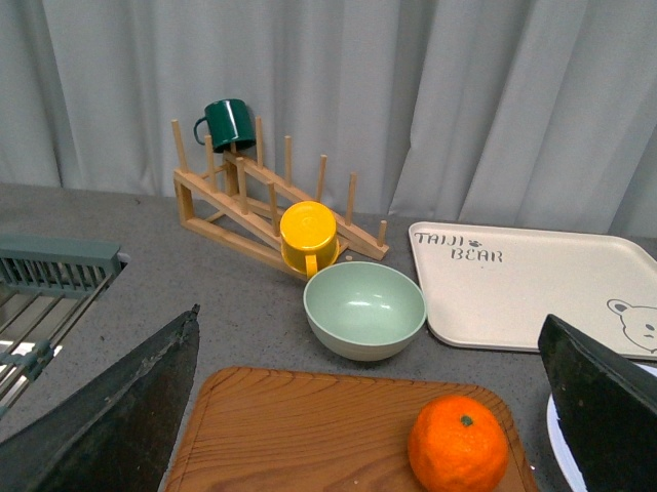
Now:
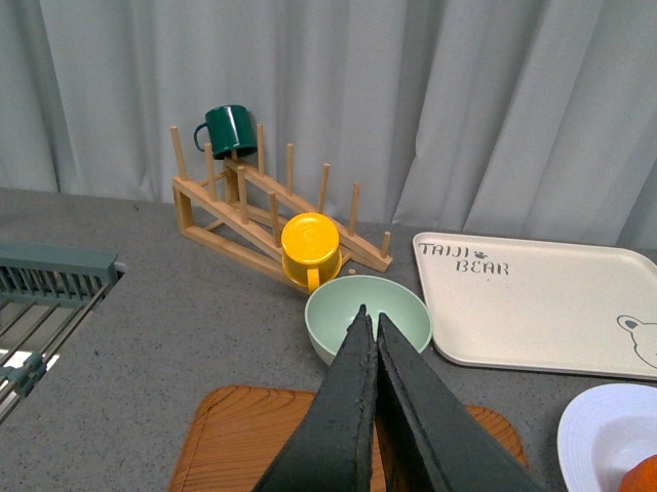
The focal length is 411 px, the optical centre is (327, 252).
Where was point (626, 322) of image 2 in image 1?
[616, 305]
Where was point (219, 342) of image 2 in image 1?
[220, 327]
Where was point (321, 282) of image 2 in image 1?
[319, 268]
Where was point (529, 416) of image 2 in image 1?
[520, 394]
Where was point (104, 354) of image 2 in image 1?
[109, 339]
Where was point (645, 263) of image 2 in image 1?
[635, 251]
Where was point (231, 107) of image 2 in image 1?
[230, 101]
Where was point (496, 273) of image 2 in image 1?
[490, 260]
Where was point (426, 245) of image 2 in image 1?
[422, 234]
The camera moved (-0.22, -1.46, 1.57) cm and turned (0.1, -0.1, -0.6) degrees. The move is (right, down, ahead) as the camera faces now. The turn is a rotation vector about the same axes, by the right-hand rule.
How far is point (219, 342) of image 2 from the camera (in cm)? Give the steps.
Same point in image 1: (220, 327)
Lens distortion: small
Corrected for the turn = (220, 327) rotated by (-0.1, 0.1, 0.6) degrees = (220, 327)
Shift in y = 327 - 342 = -15 px
Pixels from centre = 327 - 252 = 75 px
Depth = (focal length * move down - pixels from centre * move ahead) / shift = (411 * (-1.46) - 75 * 1.57) / (-15) = (-600.06 - 117.75) / (-15) = -717.81 / (-15) = 47.9 cm
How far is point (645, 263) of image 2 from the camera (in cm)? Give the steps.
Same point in image 1: (635, 251)
Lens distortion: small
Corrected for the turn = (635, 251) rotated by (-0.1, 0.1, 0.6) degrees = (636, 255)
Shift in x = 636 - 645 = -9 px, too small to triangulate
Depth by eye: about 67.5 cm
